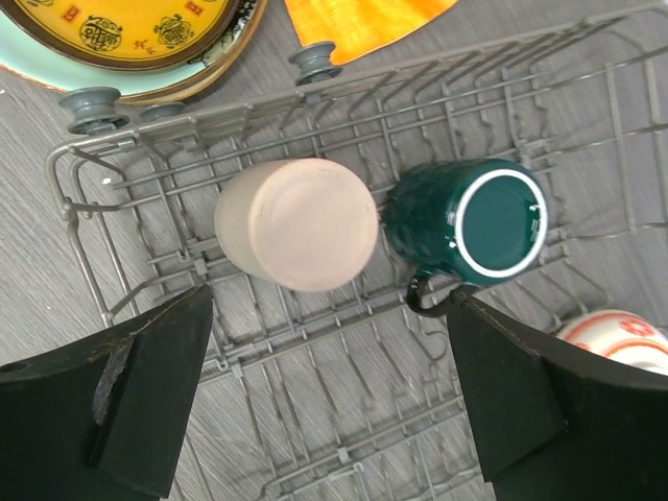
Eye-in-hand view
Prompt: If the wrist camera rolled 180 degrees about its lens axis, on which side of the mug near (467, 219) would the beige cup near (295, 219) appear, left or right?
Response: right

Prompt: To pan the camera from the beige cup toward the mug, which way should it not turn, right or left?
Response: left

